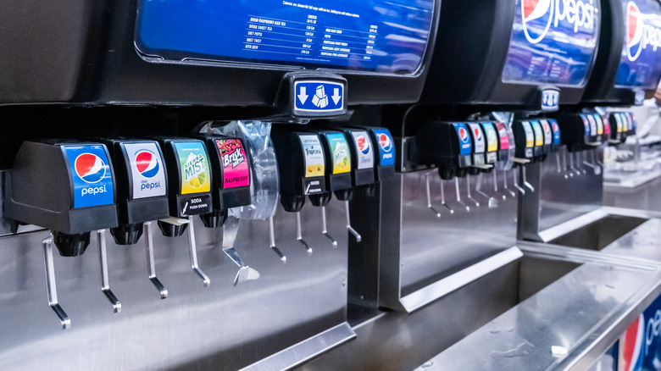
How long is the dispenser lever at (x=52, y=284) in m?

about 0.12 m

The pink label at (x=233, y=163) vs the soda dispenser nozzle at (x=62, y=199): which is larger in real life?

the soda dispenser nozzle

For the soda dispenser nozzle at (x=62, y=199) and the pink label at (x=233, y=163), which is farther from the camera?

the pink label

